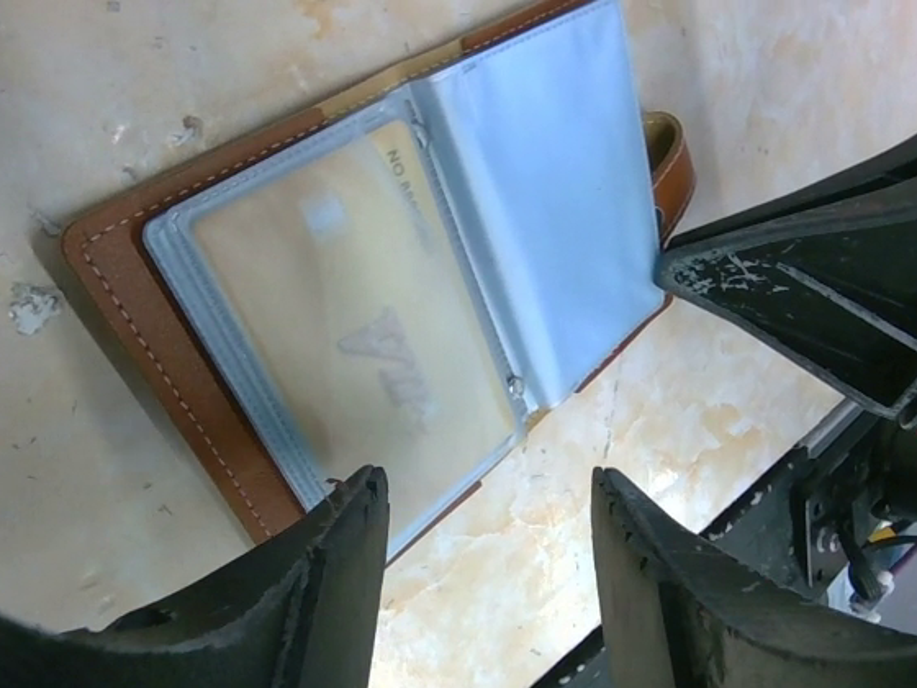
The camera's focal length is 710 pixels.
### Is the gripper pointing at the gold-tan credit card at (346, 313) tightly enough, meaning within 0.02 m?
no

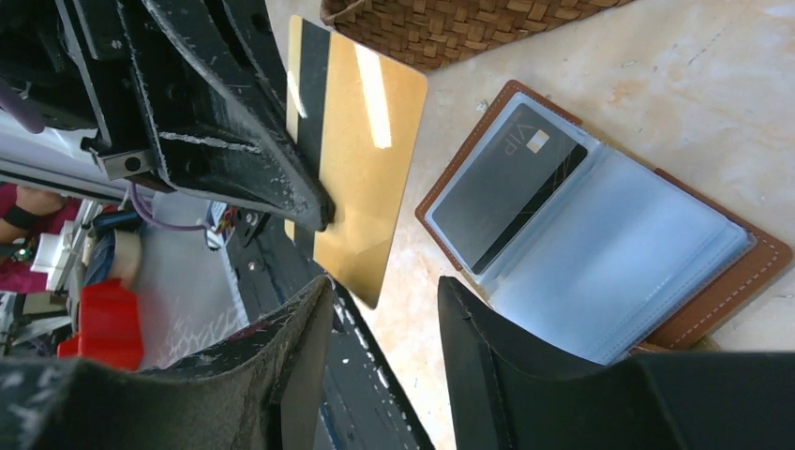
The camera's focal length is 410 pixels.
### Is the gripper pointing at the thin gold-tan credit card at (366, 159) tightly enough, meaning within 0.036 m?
no

